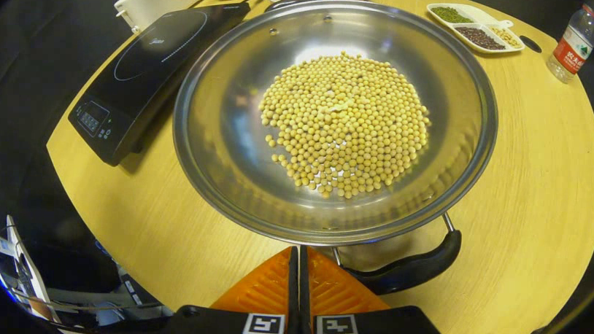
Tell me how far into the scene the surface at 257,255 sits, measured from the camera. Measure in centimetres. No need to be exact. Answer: Depth: 19 cm.
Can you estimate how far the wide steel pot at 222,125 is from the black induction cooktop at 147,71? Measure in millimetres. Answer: ~194 mm
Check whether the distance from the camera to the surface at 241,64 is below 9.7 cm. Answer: Nope
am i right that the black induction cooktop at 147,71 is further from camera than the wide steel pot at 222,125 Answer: Yep
